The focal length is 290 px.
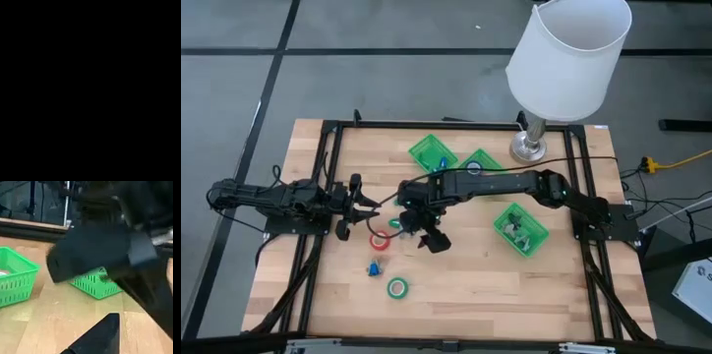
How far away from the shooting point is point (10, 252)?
1.729ft

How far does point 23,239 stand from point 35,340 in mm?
420

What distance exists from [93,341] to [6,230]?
0.720 m

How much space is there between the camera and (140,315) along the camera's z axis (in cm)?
47.2

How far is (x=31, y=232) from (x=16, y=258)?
26.4 centimetres

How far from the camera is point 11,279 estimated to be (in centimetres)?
43.7

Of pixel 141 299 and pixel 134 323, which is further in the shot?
pixel 134 323

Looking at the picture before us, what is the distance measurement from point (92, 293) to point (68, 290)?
0.047m

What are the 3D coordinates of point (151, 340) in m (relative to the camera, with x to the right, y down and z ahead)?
(0.093, 0.104, 0.409)

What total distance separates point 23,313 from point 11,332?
0.052 m

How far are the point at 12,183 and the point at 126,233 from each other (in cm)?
316.6

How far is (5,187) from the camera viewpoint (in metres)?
3.155

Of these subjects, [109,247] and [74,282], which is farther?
[74,282]

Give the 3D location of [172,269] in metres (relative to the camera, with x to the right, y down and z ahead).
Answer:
(0.209, 0.005, 0.689)

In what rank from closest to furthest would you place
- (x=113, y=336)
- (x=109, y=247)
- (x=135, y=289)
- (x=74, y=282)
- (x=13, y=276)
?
(x=113, y=336)
(x=109, y=247)
(x=135, y=289)
(x=13, y=276)
(x=74, y=282)

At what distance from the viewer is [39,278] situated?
1.828ft

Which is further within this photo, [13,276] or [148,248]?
[13,276]

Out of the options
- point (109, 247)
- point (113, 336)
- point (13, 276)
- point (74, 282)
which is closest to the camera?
point (113, 336)

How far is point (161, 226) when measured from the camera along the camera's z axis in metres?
0.204

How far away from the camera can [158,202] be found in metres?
0.203

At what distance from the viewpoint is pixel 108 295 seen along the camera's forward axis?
0.514 meters

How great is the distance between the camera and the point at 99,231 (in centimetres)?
18.3

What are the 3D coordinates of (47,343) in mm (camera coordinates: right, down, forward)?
(-49, 97, 378)
